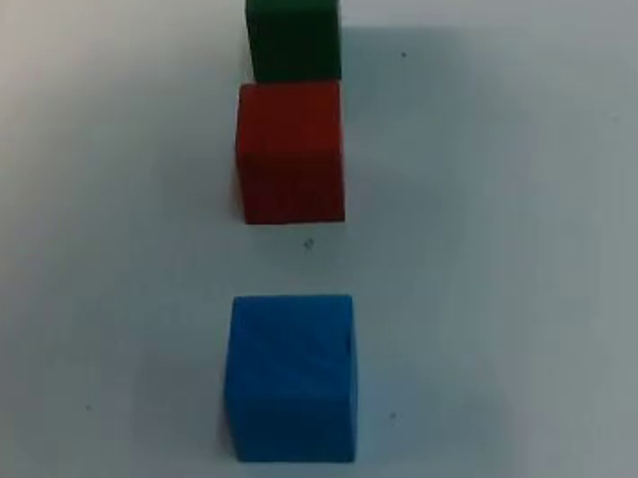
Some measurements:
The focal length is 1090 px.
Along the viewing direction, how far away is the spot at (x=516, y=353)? Approx. 48.3cm.
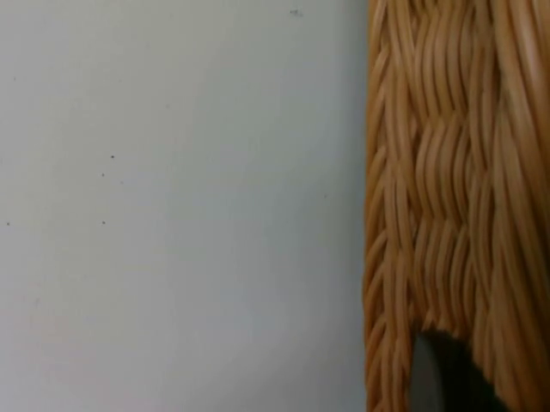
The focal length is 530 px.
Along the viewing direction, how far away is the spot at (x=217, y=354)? Approx. 20.4cm.
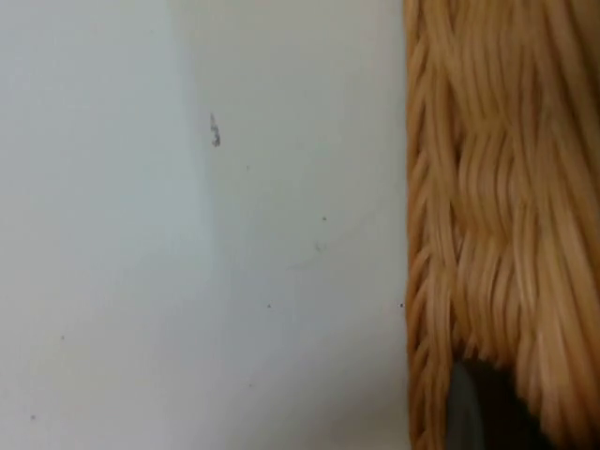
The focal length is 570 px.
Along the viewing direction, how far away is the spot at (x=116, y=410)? Approx. 11.9cm.
